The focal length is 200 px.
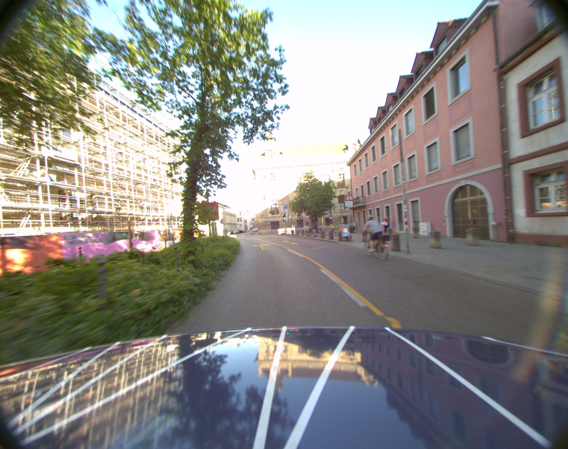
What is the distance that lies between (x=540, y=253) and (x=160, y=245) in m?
26.2

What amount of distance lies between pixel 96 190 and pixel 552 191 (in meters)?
30.0

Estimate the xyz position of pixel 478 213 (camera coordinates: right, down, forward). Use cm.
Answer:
(1058, -71, 1091)

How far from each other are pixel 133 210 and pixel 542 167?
34.4m

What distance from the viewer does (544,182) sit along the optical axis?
7.99 metres

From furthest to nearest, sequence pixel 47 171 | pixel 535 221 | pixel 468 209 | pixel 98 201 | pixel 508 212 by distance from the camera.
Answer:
pixel 98 201 → pixel 47 171 → pixel 468 209 → pixel 508 212 → pixel 535 221

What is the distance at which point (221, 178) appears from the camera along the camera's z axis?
284 inches

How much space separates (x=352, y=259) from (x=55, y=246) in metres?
16.3

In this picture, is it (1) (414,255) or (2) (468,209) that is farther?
(2) (468,209)

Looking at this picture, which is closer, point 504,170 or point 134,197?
point 504,170

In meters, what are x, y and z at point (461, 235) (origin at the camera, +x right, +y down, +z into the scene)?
(10.66, 0.53, 12.05)

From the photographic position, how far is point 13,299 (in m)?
3.80

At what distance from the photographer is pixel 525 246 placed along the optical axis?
27.8ft

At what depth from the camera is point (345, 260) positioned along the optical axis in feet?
28.9

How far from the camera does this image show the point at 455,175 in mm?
11925

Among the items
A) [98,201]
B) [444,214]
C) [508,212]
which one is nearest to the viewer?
[508,212]

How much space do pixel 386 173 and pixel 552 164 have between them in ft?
45.7

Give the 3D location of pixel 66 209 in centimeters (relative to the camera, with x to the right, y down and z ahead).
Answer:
(-1770, -135, 1611)

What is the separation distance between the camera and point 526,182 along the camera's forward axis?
8273 millimetres

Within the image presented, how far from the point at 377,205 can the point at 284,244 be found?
43.7ft

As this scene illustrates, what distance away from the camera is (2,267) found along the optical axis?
365 inches

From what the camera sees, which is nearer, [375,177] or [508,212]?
[508,212]

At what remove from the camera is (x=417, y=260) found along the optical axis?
7953mm
